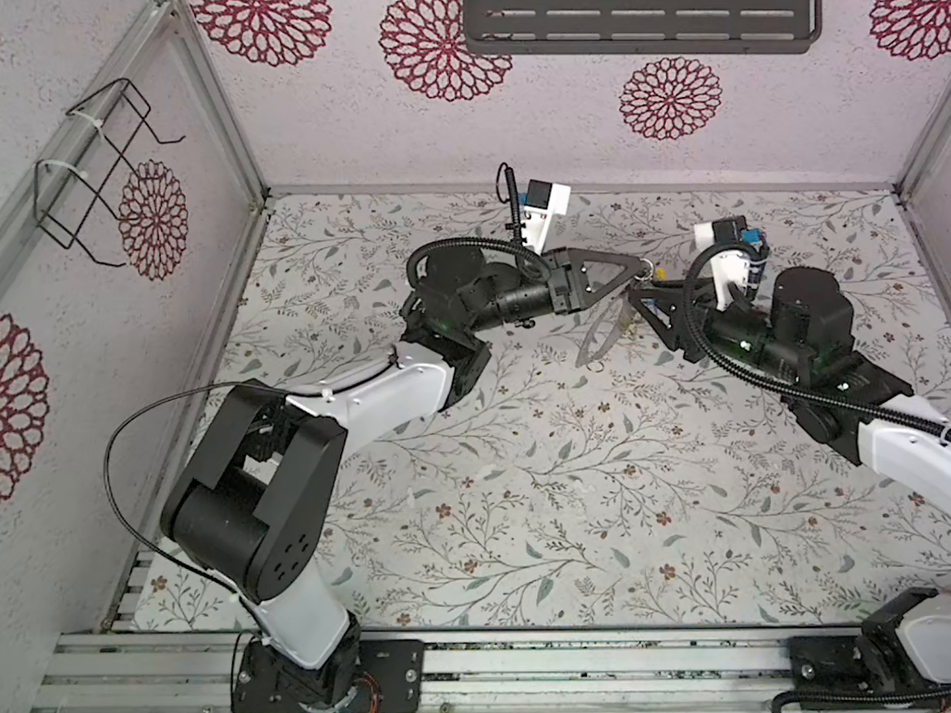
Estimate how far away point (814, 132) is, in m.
1.198
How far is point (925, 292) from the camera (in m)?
1.098
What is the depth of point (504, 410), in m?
0.965
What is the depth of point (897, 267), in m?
1.131
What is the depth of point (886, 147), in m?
1.229
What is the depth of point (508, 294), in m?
0.707
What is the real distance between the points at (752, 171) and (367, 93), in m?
0.699
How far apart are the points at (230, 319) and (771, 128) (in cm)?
94.8
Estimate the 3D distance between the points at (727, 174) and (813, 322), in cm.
71.1
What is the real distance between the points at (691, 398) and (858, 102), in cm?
58.2
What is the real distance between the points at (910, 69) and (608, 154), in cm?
50.8
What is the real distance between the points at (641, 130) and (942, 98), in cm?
49.1
